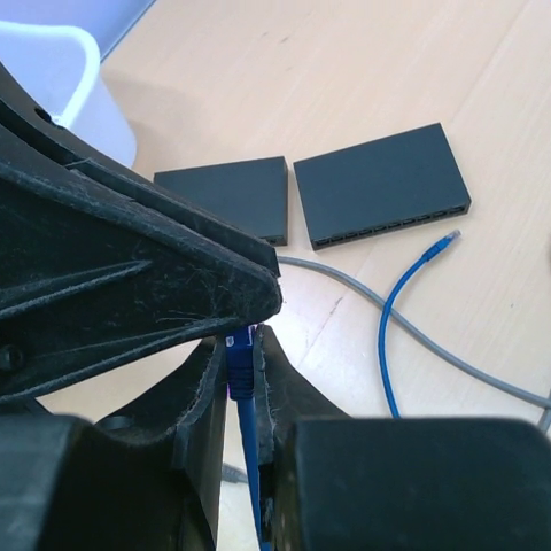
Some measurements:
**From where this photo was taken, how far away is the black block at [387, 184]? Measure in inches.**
Around 17.9 in.

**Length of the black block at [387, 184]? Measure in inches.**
I'd guess 6.1 in.

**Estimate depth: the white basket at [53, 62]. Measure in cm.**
It's roughly 53.9 cm from the lens.

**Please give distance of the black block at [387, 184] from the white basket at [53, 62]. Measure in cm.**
41.9 cm

